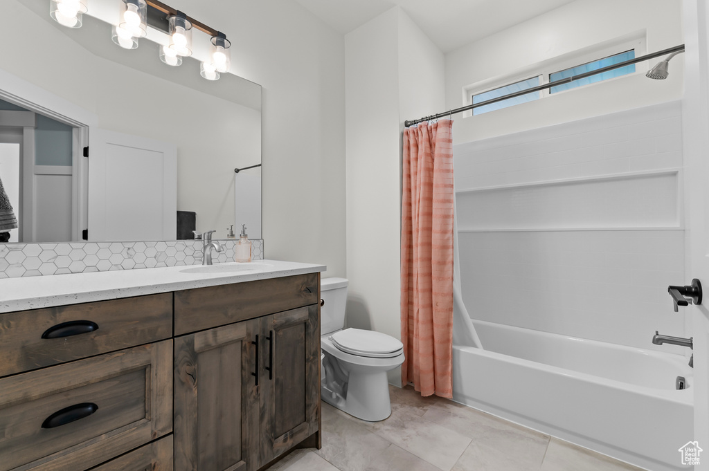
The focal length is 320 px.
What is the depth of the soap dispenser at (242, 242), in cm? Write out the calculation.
Endpoints: (243, 224), (243, 262)
Real size ≈ 21.4 cm
Size in pixels = 262 - 224 = 38 px
Depth = focal length · real size / size in pixels = 320 · 21.4 / 38 = 180.2 cm
